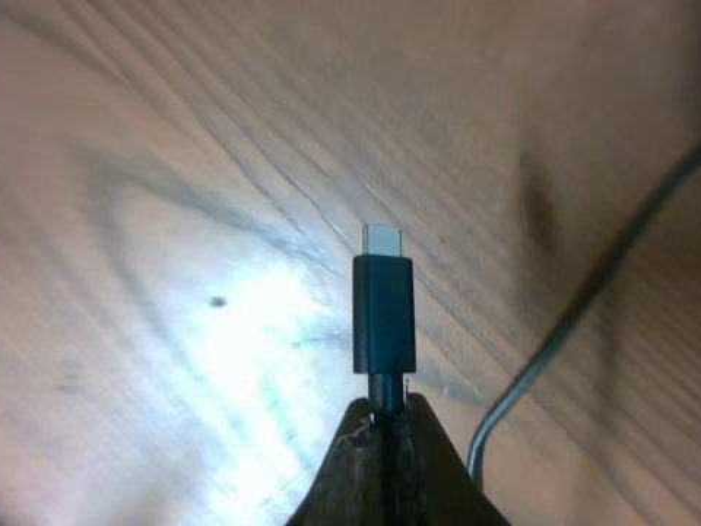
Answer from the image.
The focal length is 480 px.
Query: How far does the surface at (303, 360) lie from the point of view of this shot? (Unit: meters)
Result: ~0.186 meters
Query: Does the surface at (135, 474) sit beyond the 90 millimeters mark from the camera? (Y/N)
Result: Y
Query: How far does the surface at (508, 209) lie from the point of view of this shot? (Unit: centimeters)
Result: ~16.4 centimeters
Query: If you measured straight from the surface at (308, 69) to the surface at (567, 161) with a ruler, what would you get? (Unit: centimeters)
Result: ~9.9 centimeters
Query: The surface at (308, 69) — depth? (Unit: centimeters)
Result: ~17.6 centimeters
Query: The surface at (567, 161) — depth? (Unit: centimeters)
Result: ~15.8 centimeters
